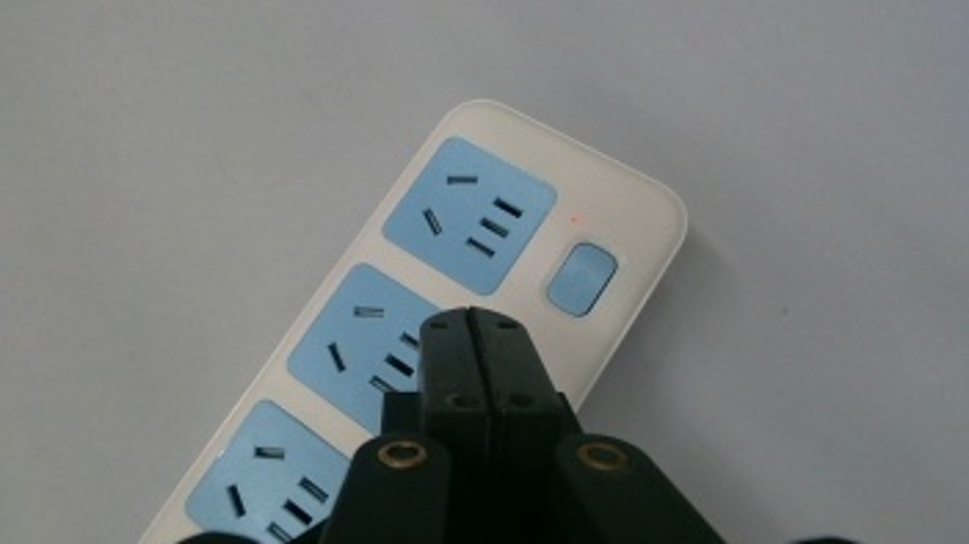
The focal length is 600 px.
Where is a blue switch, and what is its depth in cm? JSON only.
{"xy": [583, 280], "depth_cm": 14.4}
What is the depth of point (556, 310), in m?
0.144
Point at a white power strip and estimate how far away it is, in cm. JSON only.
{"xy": [401, 354], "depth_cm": 14.6}
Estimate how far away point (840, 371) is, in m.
0.157
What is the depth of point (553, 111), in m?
0.188
